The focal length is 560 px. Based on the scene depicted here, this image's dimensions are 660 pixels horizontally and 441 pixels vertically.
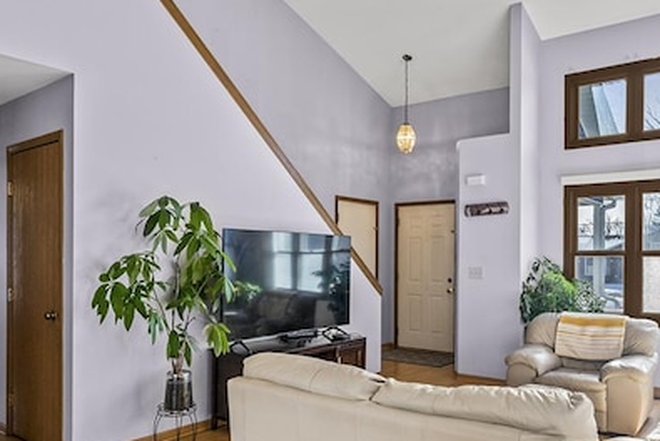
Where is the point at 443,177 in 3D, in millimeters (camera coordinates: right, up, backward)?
(1527, 559, -7416)

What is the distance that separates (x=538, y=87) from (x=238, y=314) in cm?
415

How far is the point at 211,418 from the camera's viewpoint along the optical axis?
4235mm

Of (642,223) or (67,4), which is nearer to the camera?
(67,4)

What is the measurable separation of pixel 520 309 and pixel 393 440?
4184 mm

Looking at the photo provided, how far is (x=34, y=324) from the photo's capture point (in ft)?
12.9

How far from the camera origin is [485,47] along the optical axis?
6.42 m

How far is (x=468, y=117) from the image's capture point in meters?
7.26

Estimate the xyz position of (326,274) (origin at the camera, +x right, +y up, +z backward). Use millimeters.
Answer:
(-19, -485, -4929)

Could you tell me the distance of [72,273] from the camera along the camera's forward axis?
358 cm

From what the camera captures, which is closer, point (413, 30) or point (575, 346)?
point (575, 346)

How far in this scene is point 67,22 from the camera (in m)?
3.62

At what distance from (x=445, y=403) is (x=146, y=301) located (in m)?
2.71

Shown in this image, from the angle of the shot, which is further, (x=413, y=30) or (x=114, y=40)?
(x=413, y=30)

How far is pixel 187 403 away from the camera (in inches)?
147

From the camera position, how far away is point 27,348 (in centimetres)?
399

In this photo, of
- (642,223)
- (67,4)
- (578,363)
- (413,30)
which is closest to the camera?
(67,4)

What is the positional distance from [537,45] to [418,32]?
52.1 inches

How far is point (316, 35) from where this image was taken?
23.0 feet

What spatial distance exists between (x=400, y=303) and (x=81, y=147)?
5026mm

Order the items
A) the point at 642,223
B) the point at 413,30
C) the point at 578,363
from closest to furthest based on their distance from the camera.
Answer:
the point at 578,363 → the point at 642,223 → the point at 413,30

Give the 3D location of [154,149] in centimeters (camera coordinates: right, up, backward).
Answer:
(-118, 47, -400)

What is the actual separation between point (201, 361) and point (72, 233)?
1321mm
